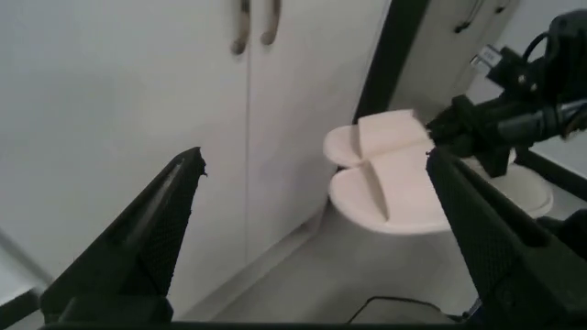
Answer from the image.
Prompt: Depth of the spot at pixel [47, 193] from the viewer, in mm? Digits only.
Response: 190

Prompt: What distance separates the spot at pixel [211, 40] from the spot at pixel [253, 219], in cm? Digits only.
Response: 26.6

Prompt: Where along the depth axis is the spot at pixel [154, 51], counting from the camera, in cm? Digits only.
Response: 19.8

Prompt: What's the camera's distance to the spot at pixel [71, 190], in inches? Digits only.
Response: 7.9

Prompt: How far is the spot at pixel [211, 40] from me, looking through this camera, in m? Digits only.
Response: 0.228

